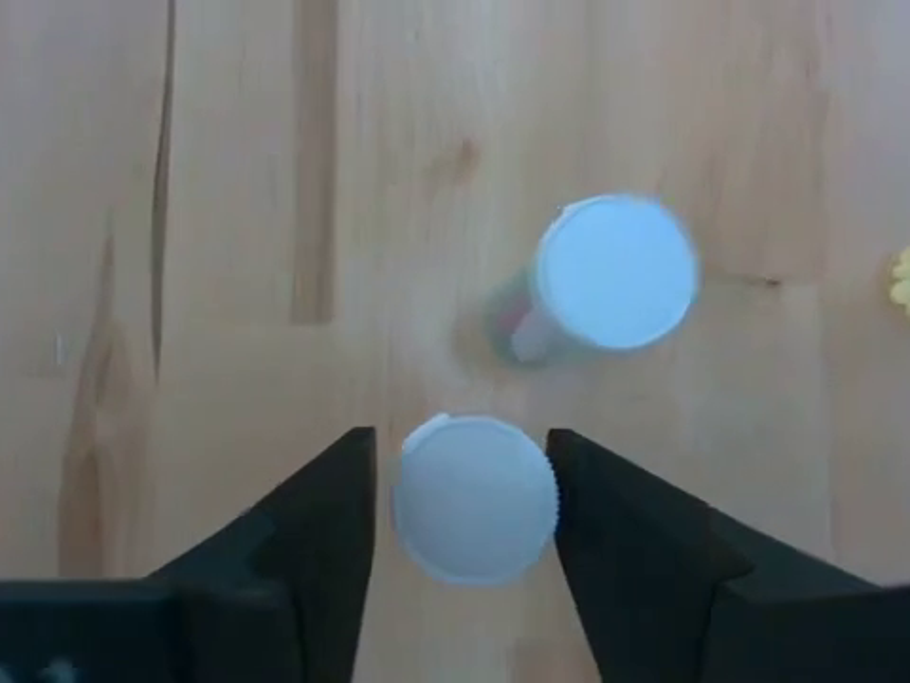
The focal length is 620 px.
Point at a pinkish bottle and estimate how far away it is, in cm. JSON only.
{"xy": [601, 285], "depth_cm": 9.9}
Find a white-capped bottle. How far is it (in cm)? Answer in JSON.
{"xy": [476, 498], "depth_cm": 9.5}
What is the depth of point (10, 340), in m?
0.152
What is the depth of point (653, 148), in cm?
16.6
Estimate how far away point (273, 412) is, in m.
0.154
